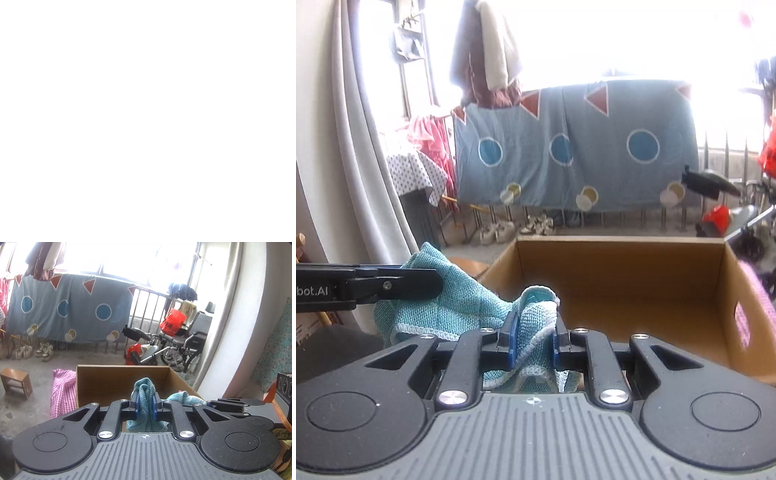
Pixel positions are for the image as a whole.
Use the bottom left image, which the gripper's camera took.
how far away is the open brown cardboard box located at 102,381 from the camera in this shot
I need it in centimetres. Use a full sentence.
The range from the camera to the open brown cardboard box located at 102,381 is 45 cm.

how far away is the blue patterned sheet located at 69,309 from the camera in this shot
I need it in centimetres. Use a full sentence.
The range from the camera to the blue patterned sheet located at 69,309 is 139 cm.

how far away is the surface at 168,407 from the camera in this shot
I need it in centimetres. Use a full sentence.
The range from the camera to the surface at 168,407 is 10 cm.

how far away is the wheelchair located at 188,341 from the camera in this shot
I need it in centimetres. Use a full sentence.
The range from the camera to the wheelchair located at 188,341 is 134 cm.

